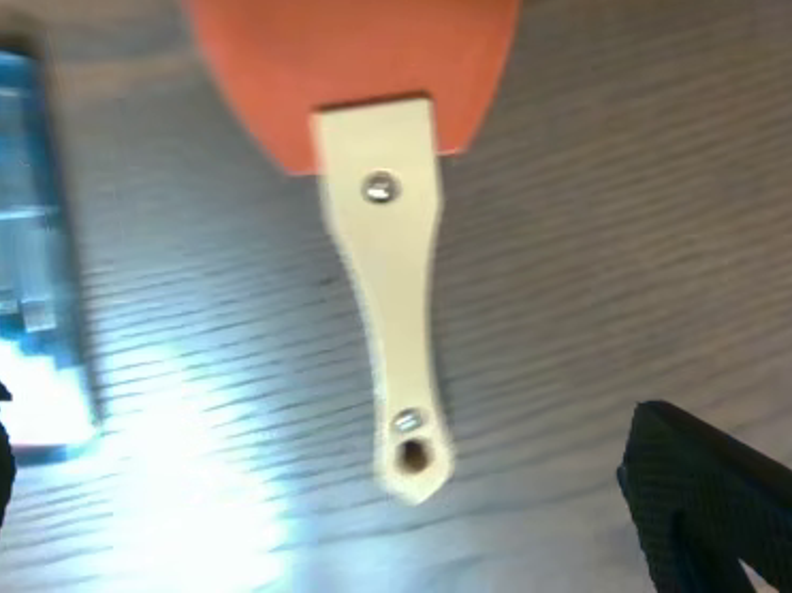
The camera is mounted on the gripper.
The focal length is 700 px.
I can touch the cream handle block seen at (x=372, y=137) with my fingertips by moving 1.7 cm to the right, 0.6 cm up and 11.9 cm forward.
